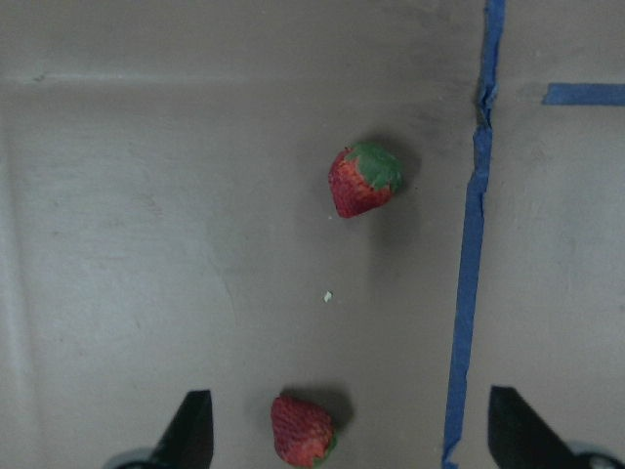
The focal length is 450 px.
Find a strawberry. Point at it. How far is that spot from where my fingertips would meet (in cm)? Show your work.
Where the fingertips would meet: at (348, 399), depth ≈ 16.0 cm
Strawberry: at (365, 173), depth ≈ 19.4 cm
Ahead = object depth − fingertip depth = 19.4 − 16.0 = 3.4 cm
Right of the fingertips ≈ 1.0 cm
Down from the fingertips ≈ -8.5 cm
Straight-line distance = √(ahead² + right² + down²) = √(3.4² + 1.0² + (-8.5)²) = 9.2 cm
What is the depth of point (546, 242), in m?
0.230
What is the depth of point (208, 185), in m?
0.226
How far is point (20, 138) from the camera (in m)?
0.221
